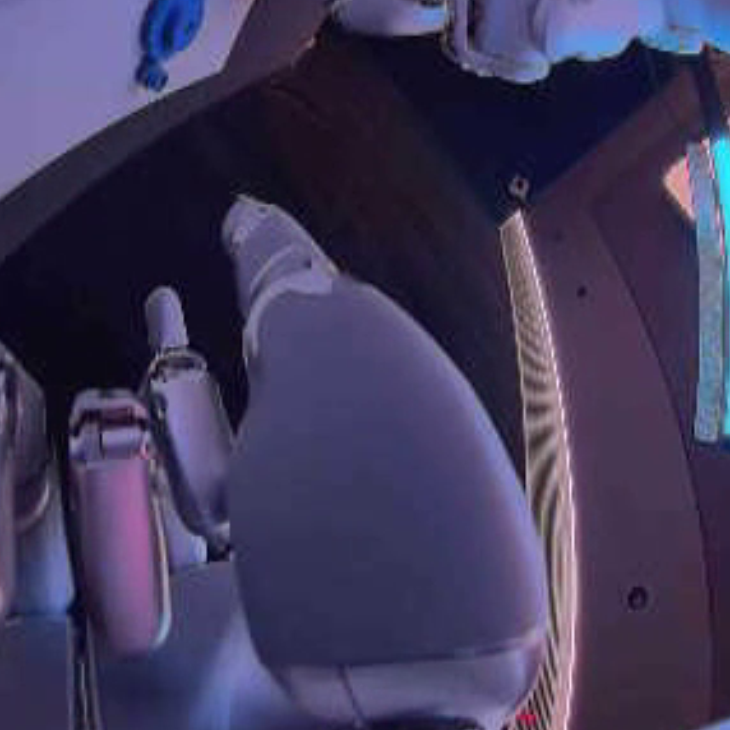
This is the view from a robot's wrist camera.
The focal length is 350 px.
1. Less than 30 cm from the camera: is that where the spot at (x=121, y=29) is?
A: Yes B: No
A
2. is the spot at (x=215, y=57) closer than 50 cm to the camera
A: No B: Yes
B
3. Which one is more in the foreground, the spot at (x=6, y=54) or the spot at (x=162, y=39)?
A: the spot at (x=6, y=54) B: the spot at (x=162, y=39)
A
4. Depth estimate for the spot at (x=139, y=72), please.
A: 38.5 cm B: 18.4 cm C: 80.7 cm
B
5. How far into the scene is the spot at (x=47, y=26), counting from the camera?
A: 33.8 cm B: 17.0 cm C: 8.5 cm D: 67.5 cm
C
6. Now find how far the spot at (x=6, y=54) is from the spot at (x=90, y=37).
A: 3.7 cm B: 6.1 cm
B
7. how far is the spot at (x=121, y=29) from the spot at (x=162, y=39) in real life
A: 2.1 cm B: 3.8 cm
B
